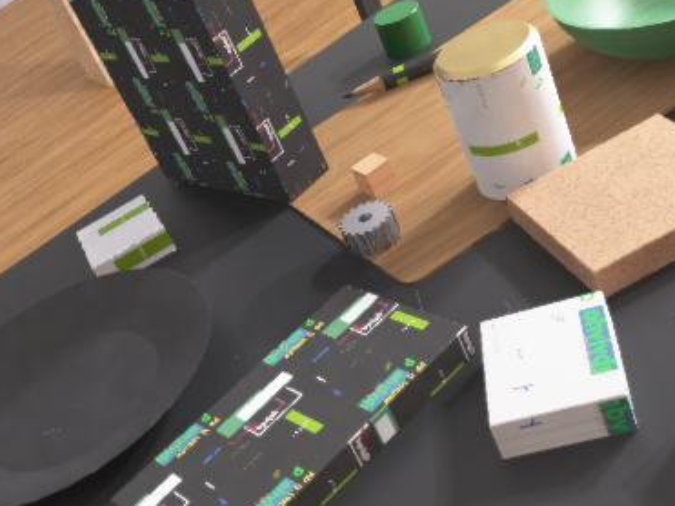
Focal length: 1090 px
Camera-to-box near (170, 13) range, in cm?
85.7 centimeters
Which of the surface at (513, 122) and the cylinder near (402, 30) is the camera farther from?
the cylinder near (402, 30)
Pick the farther one: the surface at (0, 341) or the surface at (370, 386).
the surface at (0, 341)
Say how far the surface at (0, 341) is from the cylinder near (402, 30). Report lengths in cm.
47.5 centimeters
ok so the surface at (361, 232) and the surface at (644, 321), which one is further away from the camera in this shot
the surface at (361, 232)
Find the distance between the surface at (281, 131) and the box near (170, 13). Report lengths in cm.
13.1 centimeters
